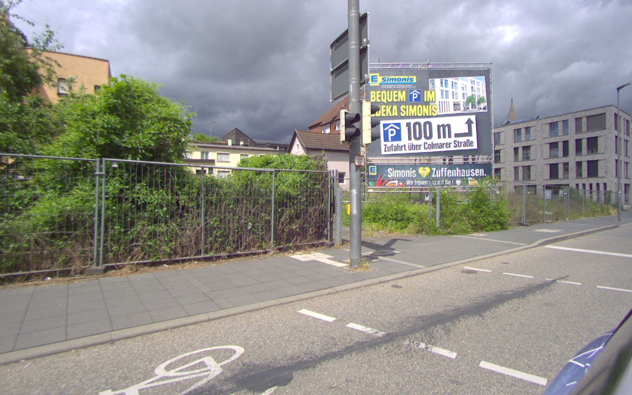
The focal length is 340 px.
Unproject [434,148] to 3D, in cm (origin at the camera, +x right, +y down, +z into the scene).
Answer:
(563, -221, 1617)

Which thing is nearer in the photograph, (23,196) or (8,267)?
(8,267)

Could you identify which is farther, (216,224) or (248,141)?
(248,141)

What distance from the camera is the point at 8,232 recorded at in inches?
206

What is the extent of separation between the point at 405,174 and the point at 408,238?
19.6 feet

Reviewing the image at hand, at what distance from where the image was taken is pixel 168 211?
6743 millimetres

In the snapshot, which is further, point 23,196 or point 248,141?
point 248,141

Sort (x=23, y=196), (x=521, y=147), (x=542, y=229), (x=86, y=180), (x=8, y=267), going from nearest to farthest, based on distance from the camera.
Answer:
(x=8, y=267)
(x=86, y=180)
(x=23, y=196)
(x=542, y=229)
(x=521, y=147)

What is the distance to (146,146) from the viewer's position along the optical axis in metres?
6.61

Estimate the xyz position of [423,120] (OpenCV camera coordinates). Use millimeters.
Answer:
(5136, -3507, 16209)

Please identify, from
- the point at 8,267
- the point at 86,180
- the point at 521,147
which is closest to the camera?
the point at 8,267

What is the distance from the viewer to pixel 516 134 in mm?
62074

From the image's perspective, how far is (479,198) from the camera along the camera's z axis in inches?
530

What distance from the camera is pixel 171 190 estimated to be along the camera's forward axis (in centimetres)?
707

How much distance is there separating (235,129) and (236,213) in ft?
207

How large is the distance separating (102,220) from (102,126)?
69.5 inches

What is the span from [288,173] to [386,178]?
27.0ft

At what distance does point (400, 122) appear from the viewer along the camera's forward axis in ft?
53.0

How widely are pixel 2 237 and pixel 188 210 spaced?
2950 millimetres

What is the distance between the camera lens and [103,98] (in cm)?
684

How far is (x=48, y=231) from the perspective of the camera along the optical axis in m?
5.51

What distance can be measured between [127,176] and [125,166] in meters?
0.24

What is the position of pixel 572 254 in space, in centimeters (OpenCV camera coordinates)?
(643, 138, 868)
